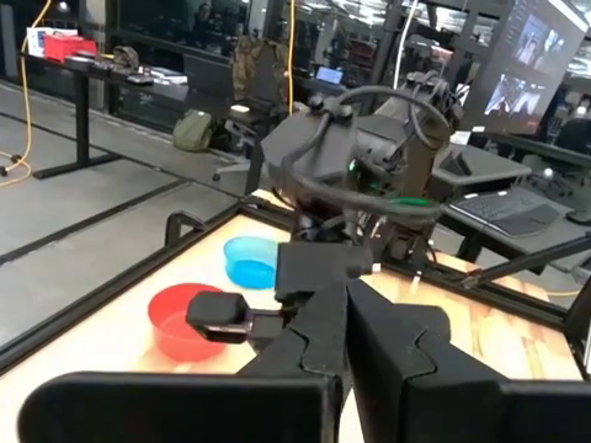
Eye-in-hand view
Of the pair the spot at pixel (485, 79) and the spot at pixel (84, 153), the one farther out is the spot at pixel (84, 153).
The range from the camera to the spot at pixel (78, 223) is 224 cm.
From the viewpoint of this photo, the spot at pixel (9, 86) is 424 cm away.
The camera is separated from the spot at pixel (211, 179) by 326 cm.
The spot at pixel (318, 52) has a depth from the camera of 346 cm.
